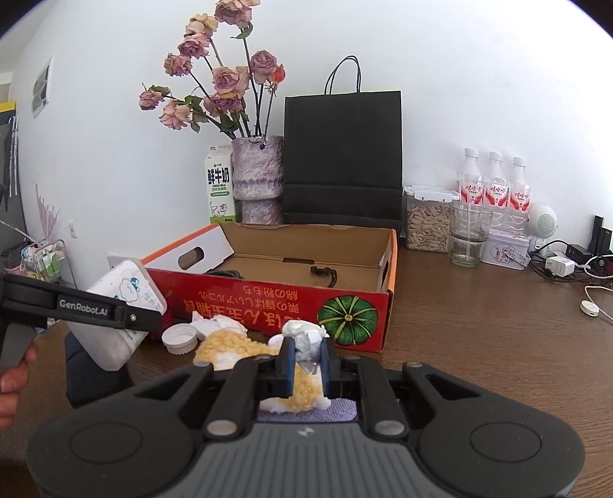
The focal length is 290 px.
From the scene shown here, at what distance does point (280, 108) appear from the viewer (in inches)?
24.63

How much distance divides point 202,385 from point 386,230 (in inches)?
16.28

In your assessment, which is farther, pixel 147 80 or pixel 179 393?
pixel 147 80

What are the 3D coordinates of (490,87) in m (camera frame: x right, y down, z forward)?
(0.418, -0.433, 0.438)

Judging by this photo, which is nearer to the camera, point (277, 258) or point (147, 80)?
point (277, 258)

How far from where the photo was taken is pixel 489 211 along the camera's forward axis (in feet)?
1.445

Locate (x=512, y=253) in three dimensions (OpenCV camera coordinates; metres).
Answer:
(0.403, -0.047, 0.452)

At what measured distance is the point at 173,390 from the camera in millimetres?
73

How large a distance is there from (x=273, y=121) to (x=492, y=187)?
0.547 m

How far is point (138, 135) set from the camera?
79.8cm

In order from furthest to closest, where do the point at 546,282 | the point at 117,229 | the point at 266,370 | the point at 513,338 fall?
the point at 117,229 → the point at 546,282 → the point at 513,338 → the point at 266,370

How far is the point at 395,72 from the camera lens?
1.658ft

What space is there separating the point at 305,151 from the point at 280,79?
170mm

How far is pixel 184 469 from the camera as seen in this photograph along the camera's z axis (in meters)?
0.040

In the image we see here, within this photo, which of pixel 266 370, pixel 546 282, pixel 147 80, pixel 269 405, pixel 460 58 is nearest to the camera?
pixel 266 370

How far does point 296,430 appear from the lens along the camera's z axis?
5.5cm

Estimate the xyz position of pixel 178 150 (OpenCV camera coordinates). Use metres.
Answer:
(-0.407, -0.402, 0.774)

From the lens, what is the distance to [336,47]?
51.7 cm

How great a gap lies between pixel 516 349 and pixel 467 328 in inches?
2.77

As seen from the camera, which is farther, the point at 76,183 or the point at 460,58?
the point at 76,183

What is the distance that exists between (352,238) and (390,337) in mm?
210

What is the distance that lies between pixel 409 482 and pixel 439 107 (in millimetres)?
689

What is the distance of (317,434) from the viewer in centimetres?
5.4
